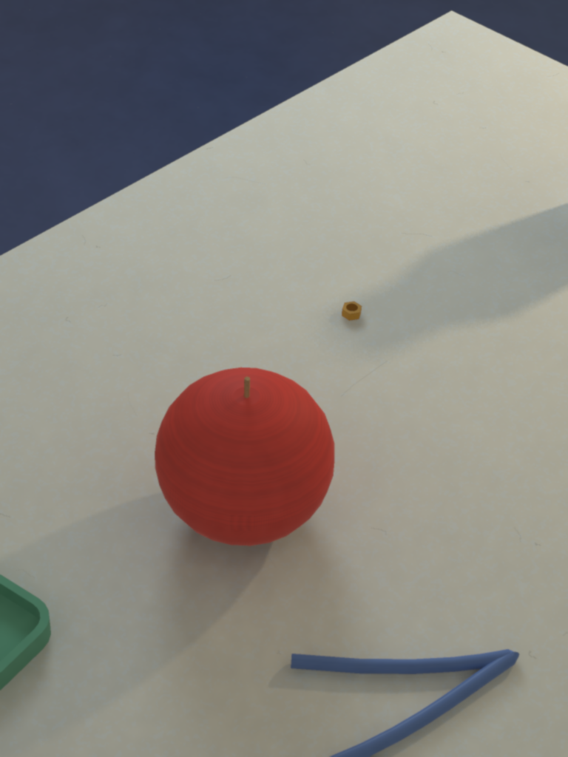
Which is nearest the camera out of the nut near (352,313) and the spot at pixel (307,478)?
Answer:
spot at pixel (307,478)
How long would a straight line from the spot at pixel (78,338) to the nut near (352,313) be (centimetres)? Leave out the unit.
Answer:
14.5
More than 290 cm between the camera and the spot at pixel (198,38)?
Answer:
no
